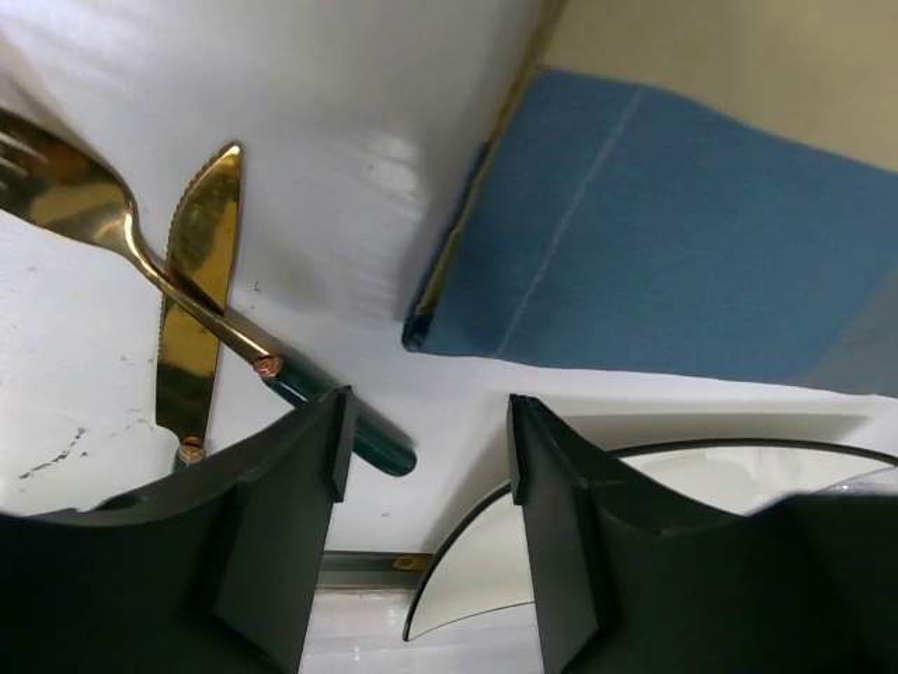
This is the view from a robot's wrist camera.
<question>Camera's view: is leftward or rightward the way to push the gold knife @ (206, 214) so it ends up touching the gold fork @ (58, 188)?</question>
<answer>leftward</answer>
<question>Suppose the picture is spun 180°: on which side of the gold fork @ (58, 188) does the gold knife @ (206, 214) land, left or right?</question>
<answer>left</answer>
